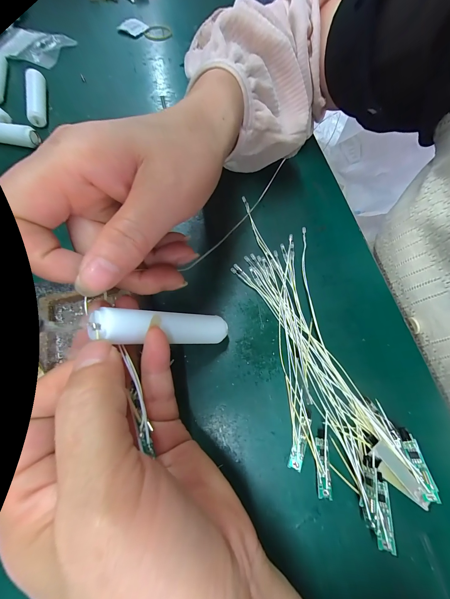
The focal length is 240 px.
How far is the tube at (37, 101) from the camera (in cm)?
28.7
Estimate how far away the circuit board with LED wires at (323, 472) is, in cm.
15.5
